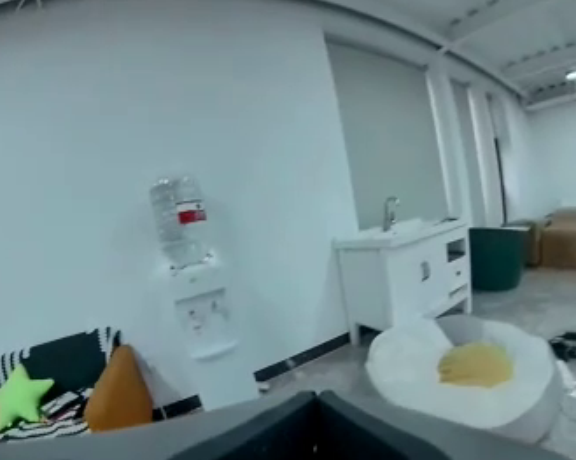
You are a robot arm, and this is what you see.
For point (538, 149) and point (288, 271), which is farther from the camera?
point (538, 149)

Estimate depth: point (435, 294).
1.58 m

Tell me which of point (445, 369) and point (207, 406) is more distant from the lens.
point (207, 406)

